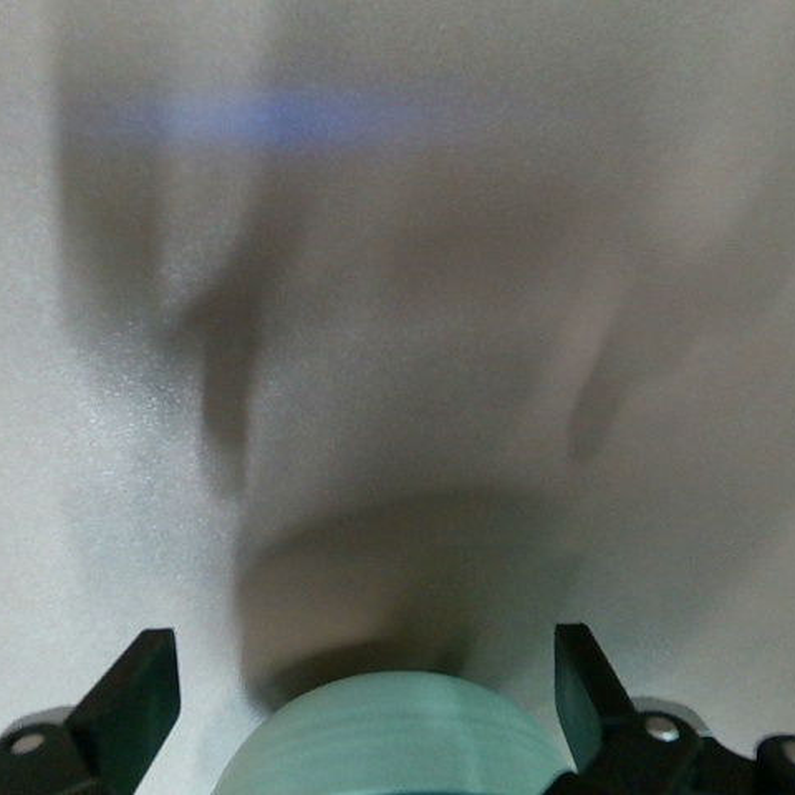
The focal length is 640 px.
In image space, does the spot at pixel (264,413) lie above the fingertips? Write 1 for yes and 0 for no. 1
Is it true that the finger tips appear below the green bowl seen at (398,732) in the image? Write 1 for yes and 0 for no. 0
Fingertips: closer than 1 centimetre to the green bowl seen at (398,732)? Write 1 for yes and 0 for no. 0
